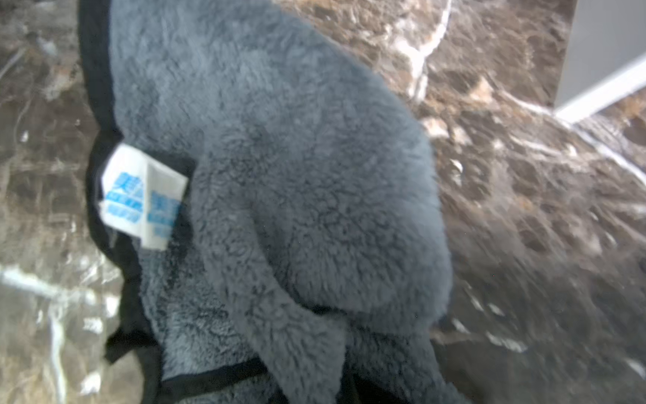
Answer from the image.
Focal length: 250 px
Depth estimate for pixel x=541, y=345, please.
~4.7 in
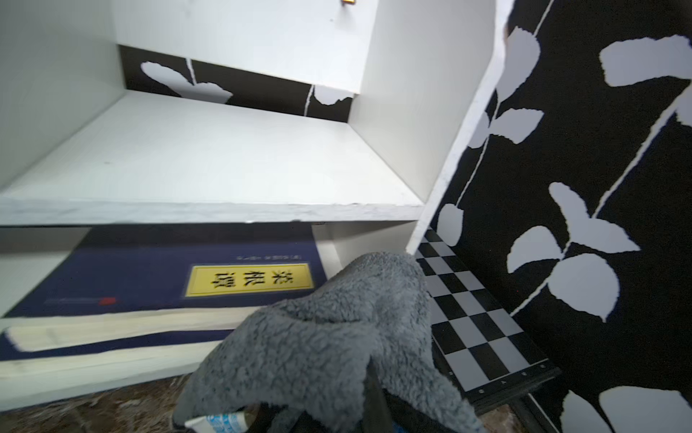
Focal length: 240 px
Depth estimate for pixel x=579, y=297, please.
~13.2 in
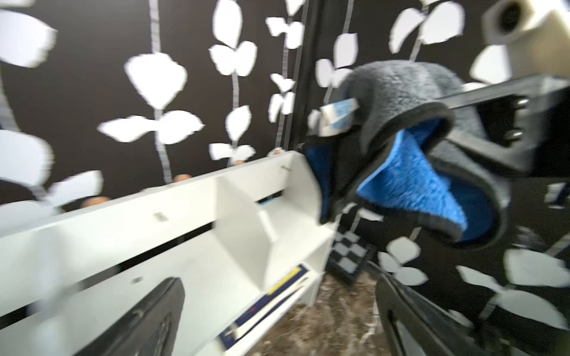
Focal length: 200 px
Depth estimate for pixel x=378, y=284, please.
~3.6 in
